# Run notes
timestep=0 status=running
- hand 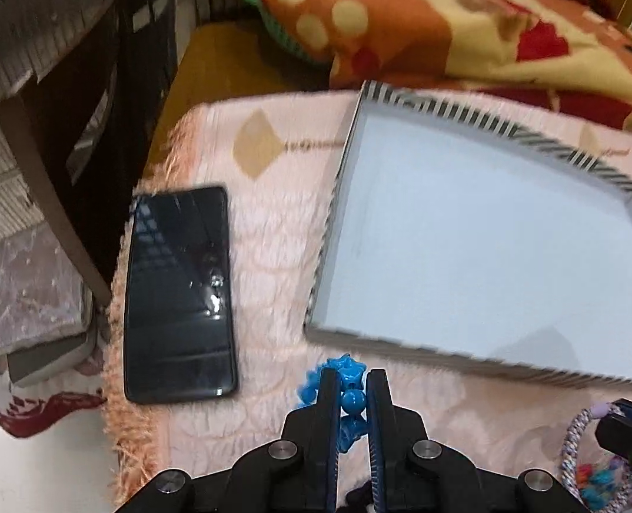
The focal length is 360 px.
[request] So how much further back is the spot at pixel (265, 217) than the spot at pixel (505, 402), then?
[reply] 6.8 cm.
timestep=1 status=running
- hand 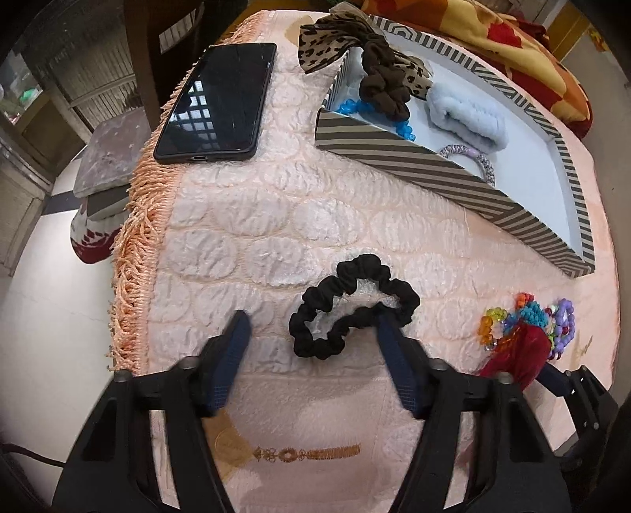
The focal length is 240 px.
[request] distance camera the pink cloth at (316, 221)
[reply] 13.8 cm.
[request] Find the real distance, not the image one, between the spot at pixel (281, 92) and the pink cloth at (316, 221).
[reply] 11.8 cm.
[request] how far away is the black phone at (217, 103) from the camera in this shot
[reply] 14.7 cm.
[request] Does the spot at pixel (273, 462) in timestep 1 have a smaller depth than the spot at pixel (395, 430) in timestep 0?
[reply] No.
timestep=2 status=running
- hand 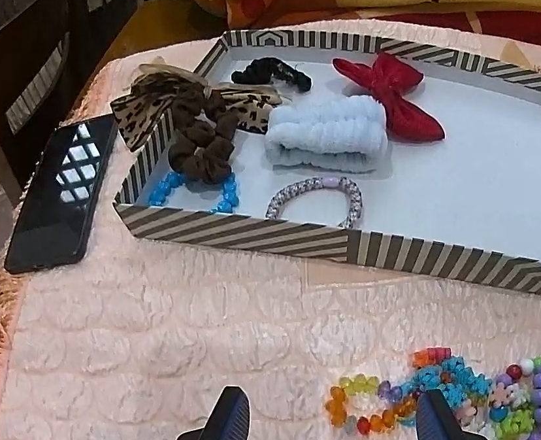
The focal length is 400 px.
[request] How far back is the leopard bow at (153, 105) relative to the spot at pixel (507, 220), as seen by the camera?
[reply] 5.2 cm.
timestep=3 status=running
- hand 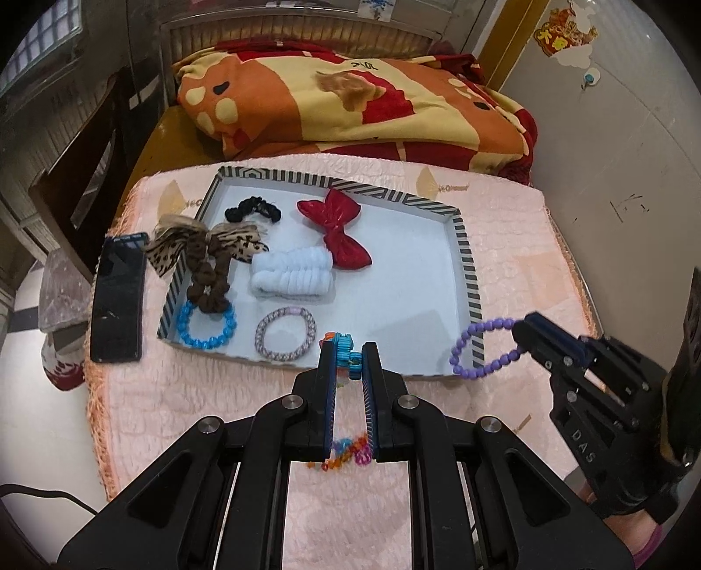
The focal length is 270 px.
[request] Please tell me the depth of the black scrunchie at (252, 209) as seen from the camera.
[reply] 28.7 cm.
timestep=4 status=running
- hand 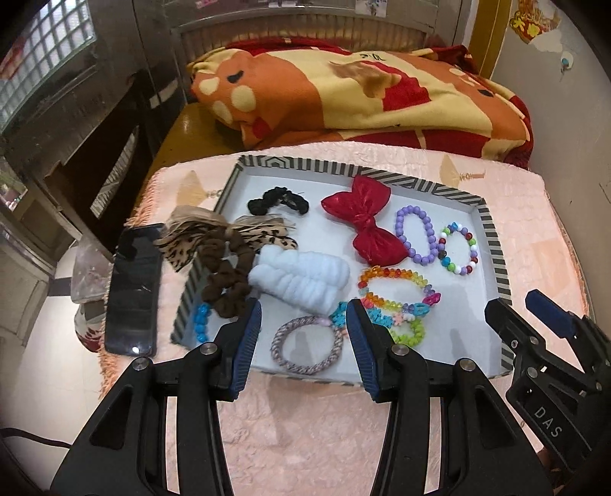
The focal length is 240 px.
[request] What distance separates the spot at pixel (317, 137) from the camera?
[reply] 30.0 cm.
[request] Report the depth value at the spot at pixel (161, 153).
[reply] 34.7 cm.
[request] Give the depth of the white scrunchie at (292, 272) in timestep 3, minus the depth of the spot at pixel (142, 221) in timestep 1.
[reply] 12.9 cm.
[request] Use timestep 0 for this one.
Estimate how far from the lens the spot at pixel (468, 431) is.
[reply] 19.0 cm.
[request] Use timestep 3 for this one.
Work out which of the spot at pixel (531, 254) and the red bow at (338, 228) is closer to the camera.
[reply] The red bow at (338, 228).
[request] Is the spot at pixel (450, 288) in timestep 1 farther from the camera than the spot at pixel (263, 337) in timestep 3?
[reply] No.
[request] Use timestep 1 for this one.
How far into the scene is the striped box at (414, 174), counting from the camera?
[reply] 14.2 cm.
